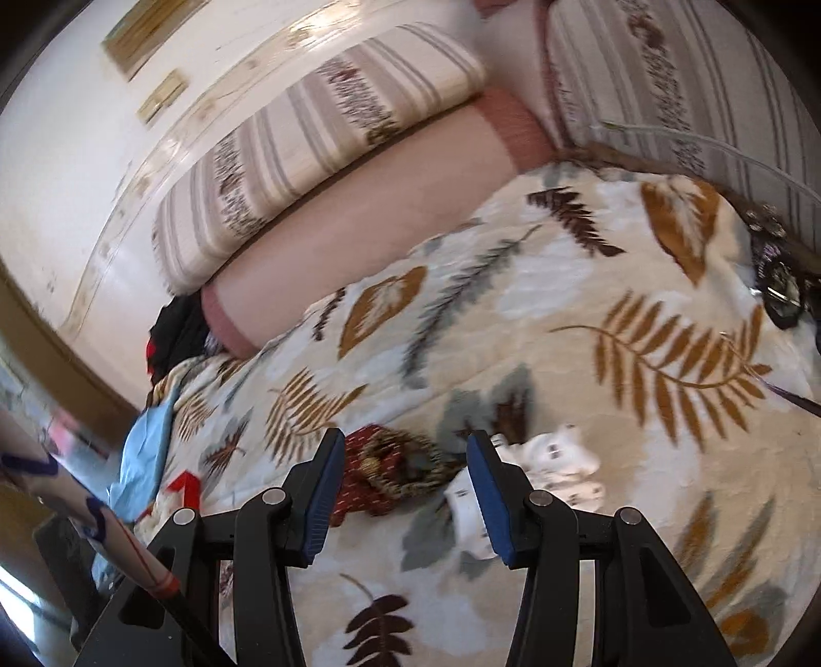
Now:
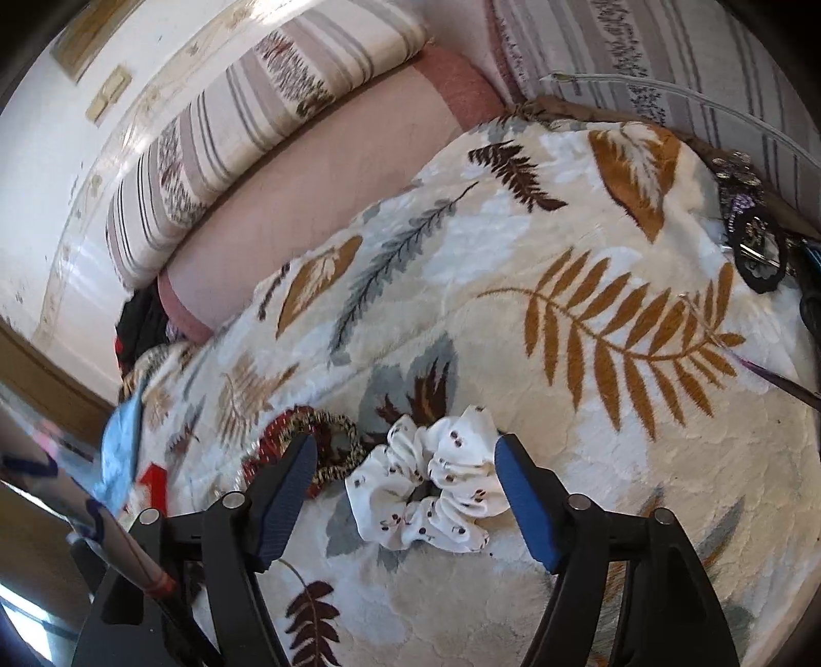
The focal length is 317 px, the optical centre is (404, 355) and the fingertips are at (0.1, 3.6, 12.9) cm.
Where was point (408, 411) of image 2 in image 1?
[491, 432]
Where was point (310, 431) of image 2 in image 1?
[394, 448]
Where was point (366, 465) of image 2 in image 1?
[460, 480]
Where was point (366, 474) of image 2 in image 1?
[465, 487]
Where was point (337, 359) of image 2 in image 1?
[412, 383]
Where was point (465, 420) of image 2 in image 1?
[559, 435]
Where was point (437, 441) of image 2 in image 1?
[533, 454]
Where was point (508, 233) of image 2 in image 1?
[573, 275]
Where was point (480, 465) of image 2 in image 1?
[575, 472]
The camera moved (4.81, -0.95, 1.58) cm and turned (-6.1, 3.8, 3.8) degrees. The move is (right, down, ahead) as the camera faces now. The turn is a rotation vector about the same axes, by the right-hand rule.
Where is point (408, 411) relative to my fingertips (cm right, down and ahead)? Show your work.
Match in image 1: (491, 432)
Lens distortion: too large to triangulate
Estimated depth ≈ 21.6 cm
Right of the camera = (x - centre x) * depth / focal length = (408 - 404) * 21.6 / 317 = 0.3 cm
Down from the camera = (y - centre y) * depth / focal length = (411 - 355) * 21.6 / 317 = 3.8 cm
From the fingertips = (right, down, depth) - fingertips = (0.3, 3.8, 21.6) - (0.1, 3.6, 12.9) = (0.2, 0.2, 8.7) cm
Is that point where the fingertips would close? no
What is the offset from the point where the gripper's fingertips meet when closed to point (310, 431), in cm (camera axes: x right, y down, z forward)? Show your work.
Match in image 1: (394, 448)
Lens distortion: too large to triangulate
Estimated depth ≈ 21.4 cm
Right of the camera ≈ -6.8 cm
Down from the camera ≈ 5.4 cm
From the fingertips = (right, down, depth) - fingertips = (-6.8, 5.4, 21.4) - (0.1, 3.6, 12.9) = (-6.9, 1.8, 8.5) cm
Is that point where the fingertips would close? no
